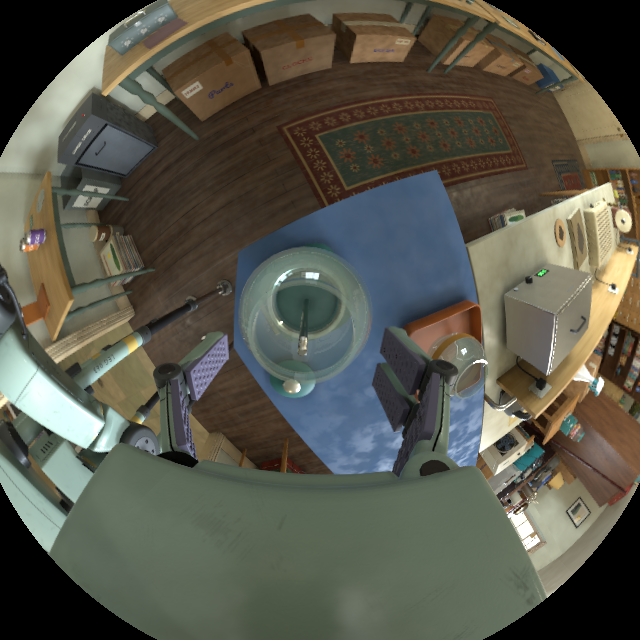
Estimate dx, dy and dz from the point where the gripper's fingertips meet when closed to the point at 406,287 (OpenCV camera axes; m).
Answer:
(0.165, -0.082, 0.234)

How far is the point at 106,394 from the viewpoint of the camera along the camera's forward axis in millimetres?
1449

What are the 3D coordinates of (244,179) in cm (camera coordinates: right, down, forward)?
(-42.5, -79.2, 99.0)

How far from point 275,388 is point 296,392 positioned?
0.138 feet

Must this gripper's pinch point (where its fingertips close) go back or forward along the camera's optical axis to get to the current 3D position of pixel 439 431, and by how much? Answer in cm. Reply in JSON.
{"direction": "back", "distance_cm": 7.9}

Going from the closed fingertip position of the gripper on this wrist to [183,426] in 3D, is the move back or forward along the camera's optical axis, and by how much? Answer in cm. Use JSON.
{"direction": "back", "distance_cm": 7.3}

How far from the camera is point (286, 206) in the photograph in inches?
41.66

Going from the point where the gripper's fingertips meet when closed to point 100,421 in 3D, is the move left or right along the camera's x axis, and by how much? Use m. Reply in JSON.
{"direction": "left", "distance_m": 0.309}

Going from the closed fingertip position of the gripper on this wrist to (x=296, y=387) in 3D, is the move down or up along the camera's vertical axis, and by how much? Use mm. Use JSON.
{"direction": "down", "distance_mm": 98}

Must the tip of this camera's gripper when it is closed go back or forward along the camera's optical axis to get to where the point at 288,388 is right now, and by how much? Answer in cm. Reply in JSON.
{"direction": "forward", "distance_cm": 24.7}

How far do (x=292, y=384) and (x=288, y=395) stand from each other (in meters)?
0.051

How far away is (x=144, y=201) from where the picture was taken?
3.143 ft

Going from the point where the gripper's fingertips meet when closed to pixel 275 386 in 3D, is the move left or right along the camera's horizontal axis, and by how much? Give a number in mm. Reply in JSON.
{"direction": "left", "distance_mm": 76}

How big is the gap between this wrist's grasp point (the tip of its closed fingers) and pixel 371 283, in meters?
0.264

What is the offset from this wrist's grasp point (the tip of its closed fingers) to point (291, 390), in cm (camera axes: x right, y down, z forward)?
(-4.1, 10.4, 24.9)

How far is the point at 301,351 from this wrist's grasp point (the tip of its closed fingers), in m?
0.005

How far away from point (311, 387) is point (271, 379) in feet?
0.258

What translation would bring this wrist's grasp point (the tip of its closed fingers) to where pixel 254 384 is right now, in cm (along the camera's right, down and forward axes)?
(-44.1, 42.1, 127.4)

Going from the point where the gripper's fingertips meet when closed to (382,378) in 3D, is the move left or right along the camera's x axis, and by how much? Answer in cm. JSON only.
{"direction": "right", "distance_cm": 4.9}

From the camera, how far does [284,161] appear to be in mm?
969
